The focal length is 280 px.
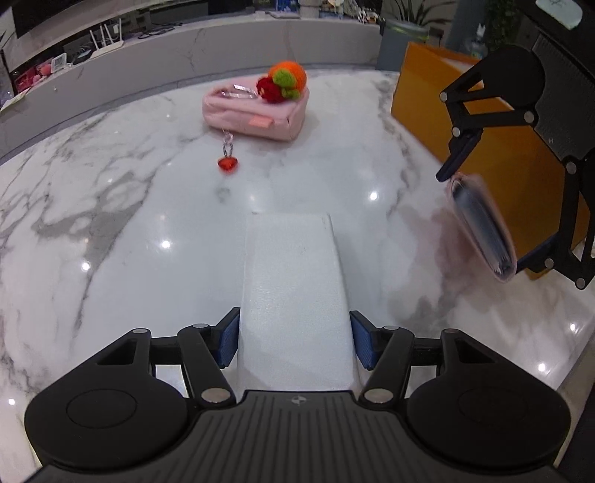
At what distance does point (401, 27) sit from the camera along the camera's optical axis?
39.59 inches

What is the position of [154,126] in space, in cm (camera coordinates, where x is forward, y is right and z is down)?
(30.0, -18.7, -16.0)

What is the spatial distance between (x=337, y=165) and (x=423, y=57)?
179 mm

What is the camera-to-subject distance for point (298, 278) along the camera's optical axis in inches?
5.51

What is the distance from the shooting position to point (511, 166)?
0.656 ft

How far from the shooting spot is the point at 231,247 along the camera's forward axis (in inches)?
8.20

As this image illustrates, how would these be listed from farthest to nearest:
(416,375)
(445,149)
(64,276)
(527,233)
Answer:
(445,149) → (527,233) → (64,276) → (416,375)

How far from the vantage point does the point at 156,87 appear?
1192 mm

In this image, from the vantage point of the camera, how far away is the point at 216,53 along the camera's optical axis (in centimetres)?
117.1

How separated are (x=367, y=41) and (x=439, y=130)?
1594mm

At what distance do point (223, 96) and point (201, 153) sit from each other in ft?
0.238

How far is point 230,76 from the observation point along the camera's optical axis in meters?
1.255

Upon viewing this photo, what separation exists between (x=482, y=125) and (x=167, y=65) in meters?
1.558

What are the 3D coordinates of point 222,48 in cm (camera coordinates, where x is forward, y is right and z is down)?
(116.1, -40.3, -107.4)

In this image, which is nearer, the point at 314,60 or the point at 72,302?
the point at 72,302

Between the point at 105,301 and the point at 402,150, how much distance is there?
1.105 feet

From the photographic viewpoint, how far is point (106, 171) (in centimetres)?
25.2

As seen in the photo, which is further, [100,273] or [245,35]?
[245,35]

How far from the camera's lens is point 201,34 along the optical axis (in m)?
1.048

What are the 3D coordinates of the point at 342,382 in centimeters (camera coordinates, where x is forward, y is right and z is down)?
(11.0, 1.9, 5.8)

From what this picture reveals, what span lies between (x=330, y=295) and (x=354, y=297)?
6.3 centimetres

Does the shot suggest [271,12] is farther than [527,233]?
Yes

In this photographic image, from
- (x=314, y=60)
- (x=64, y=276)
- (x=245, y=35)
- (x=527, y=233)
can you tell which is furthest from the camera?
(x=314, y=60)
